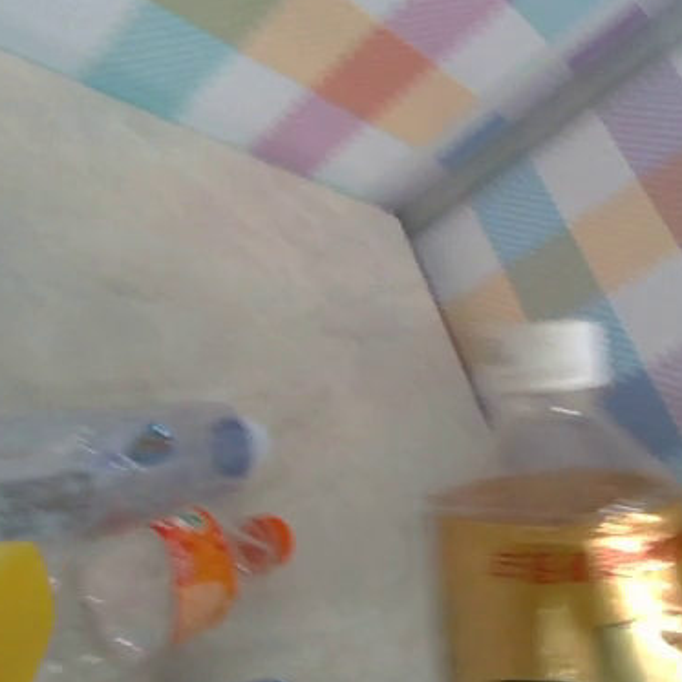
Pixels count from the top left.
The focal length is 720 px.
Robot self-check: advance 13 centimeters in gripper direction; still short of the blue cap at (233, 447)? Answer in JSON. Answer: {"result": true}
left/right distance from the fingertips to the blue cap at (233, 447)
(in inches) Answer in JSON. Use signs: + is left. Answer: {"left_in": 3.8}
